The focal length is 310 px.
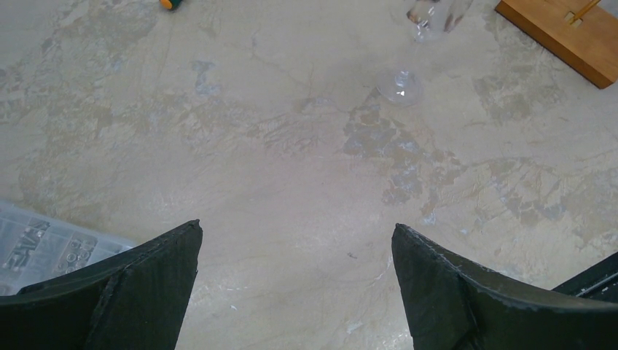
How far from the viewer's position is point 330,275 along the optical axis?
14.47 inches

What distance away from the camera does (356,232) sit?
1.264 ft

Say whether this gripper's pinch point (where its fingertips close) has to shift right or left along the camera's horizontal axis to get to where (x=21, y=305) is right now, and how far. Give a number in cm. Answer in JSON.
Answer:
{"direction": "left", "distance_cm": 4.4}

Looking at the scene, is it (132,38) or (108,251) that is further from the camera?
(132,38)

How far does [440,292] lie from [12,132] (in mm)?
507

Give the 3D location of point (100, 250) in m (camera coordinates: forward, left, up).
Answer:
(0.317, 0.218, -0.074)

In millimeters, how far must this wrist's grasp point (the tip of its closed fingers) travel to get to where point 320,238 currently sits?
236

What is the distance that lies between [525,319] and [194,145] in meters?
0.397

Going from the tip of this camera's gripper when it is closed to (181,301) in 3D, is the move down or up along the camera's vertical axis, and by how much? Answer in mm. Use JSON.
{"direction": "down", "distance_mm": 25}

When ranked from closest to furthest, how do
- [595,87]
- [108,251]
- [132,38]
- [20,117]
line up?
1. [108,251]
2. [20,117]
3. [132,38]
4. [595,87]

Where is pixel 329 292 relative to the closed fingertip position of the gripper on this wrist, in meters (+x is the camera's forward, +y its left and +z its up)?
(0.214, -0.025, -0.109)

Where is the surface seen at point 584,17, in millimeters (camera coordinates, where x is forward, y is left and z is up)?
(502, -437, 260)

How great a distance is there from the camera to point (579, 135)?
0.460m

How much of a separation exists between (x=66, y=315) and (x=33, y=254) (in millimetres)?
336

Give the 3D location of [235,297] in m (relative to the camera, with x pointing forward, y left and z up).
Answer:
(0.351, 0.089, -0.135)

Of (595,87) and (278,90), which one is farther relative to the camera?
(595,87)

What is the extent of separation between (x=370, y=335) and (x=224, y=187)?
24.4 centimetres

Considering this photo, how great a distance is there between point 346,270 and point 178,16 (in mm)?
426

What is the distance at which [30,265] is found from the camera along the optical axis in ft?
0.998

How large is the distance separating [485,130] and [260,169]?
1.059ft

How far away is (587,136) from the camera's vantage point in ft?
1.511

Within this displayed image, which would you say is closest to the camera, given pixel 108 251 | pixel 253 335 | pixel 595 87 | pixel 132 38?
pixel 108 251

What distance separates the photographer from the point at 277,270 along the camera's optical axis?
363 mm

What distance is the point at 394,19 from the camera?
49.0 cm

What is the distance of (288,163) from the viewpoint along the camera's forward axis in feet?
1.322

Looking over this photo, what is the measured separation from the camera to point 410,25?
49.0 centimetres

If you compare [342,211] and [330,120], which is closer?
[342,211]
